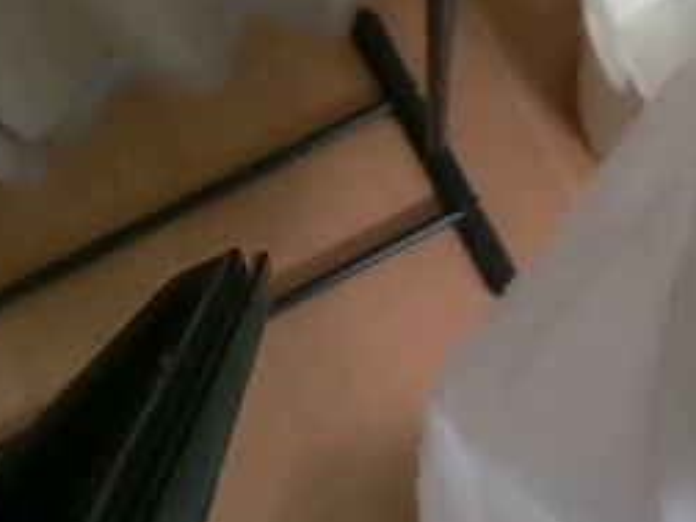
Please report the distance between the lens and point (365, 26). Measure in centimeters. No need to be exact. Its depth is about 118 cm.
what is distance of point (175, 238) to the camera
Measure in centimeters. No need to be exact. Around 118 cm.
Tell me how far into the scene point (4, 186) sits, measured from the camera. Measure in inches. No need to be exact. About 47 in.
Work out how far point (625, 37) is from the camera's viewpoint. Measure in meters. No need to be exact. Somewhere near 1.15 m.
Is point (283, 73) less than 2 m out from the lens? Yes
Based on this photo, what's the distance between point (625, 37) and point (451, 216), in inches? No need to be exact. Roughly 13 in.
